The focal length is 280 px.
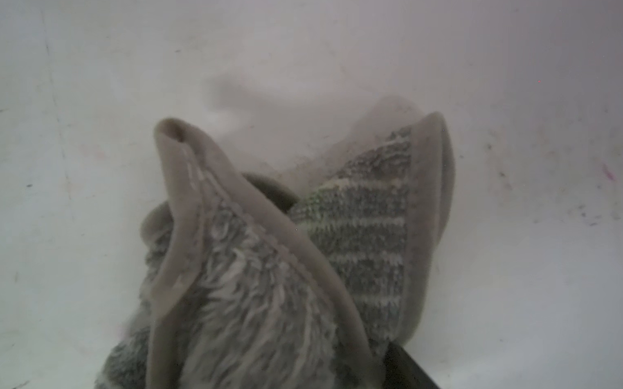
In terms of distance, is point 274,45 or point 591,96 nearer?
point 274,45

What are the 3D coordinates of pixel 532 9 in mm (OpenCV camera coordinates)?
(85, -67, 121)

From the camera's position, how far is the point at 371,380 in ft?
0.266

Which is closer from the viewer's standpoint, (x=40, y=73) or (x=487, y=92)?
(x=40, y=73)

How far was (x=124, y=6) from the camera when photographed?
89 mm

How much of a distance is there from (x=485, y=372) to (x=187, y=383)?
0.119m

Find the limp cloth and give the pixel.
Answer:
[271, 301]

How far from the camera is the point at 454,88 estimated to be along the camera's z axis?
4.48 inches

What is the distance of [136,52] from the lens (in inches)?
3.52

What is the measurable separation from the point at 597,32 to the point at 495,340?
0.405ft

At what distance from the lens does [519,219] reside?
120 mm

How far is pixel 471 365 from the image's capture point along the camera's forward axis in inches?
4.64

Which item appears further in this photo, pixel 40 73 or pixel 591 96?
pixel 591 96

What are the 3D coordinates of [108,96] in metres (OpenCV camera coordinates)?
(-0.070, -0.031, 0.088)

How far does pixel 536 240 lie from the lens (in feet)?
0.400

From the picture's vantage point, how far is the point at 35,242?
8.3cm

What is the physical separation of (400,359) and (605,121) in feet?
0.421

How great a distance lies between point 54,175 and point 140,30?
0.055 m
